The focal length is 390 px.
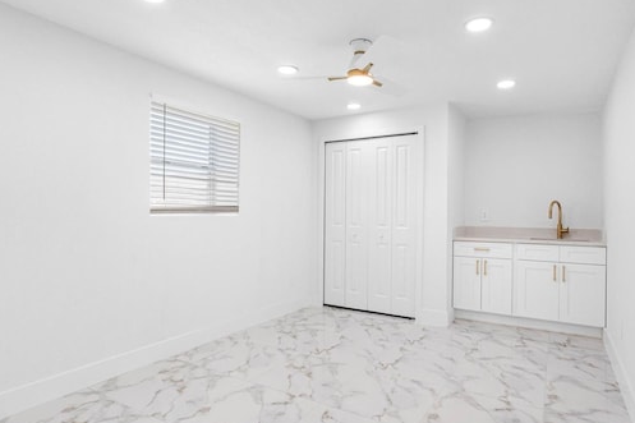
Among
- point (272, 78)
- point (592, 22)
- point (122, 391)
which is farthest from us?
point (272, 78)

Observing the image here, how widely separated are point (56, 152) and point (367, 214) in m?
3.09

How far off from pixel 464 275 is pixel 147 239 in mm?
3224

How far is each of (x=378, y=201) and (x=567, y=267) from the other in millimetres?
2125

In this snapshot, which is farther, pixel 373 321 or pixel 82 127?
pixel 373 321

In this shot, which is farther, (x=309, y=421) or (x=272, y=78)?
(x=272, y=78)

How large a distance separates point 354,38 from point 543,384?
280cm

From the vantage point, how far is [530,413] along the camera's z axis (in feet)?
7.69

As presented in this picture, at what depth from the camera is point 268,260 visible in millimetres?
4522

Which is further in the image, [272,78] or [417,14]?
[272,78]

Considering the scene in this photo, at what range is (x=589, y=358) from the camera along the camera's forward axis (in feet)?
10.5

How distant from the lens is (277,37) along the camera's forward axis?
273cm

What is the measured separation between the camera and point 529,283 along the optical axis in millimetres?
4029

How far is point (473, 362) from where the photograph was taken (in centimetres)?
318

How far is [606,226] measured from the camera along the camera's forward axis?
12.2 feet

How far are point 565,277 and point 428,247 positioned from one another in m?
1.41

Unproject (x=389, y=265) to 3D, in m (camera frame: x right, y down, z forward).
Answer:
(0.86, 0.63, 4.62)

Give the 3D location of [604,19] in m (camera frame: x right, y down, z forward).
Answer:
(1.77, -1.18, 2.25)

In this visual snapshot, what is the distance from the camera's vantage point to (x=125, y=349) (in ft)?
10.4

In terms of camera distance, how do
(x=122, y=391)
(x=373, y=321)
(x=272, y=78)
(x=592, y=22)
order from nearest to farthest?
1. (x=592, y=22)
2. (x=122, y=391)
3. (x=272, y=78)
4. (x=373, y=321)

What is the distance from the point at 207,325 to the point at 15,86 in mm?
2353

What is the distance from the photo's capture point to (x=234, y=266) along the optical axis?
4090 millimetres

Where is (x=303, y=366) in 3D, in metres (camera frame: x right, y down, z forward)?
(-0.10, 1.23, 3.19)
